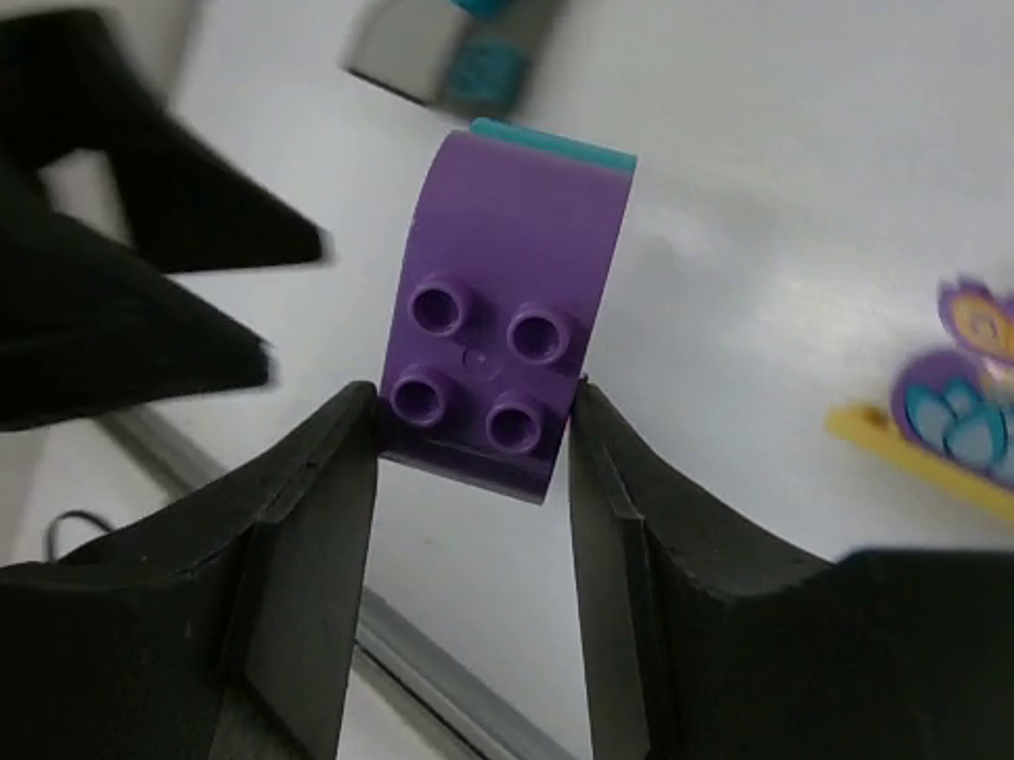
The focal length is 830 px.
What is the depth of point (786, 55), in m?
0.37
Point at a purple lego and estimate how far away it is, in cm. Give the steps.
Position in the image: (516, 227)
Endpoints: (448, 473), (536, 150)
Span in pixels = √((536 - 448)² + (473 - 150)²) = 335 px
Physical span ≈ 5.5 cm
Depth = focal length × physical span / span in pixels = 830 × 5.5 / 335 = 13.6 cm
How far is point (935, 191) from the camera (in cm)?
32.4
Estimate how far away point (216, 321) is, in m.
0.22
